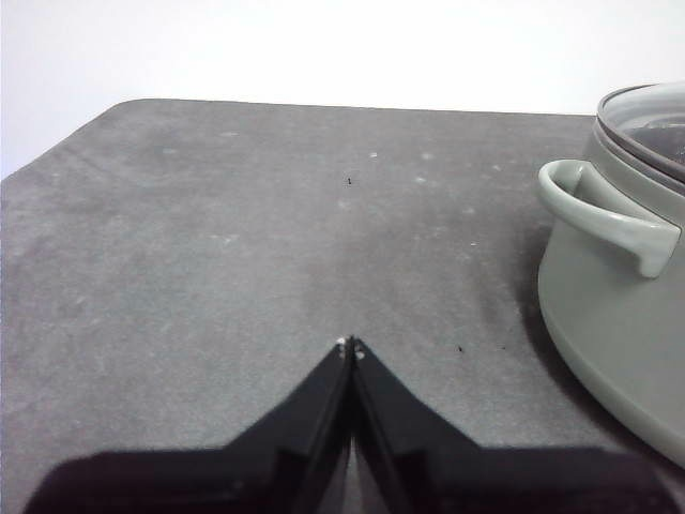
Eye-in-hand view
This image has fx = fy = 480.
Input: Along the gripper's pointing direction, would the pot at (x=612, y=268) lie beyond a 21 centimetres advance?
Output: No
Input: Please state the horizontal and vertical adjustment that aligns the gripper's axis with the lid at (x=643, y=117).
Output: It's 17.8 centimetres to the right and 4.8 centimetres up in the gripper's frame.
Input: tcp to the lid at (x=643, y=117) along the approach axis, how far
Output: Still 19.3 centimetres.
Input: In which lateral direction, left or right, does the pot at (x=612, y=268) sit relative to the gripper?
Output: I'm going with right.
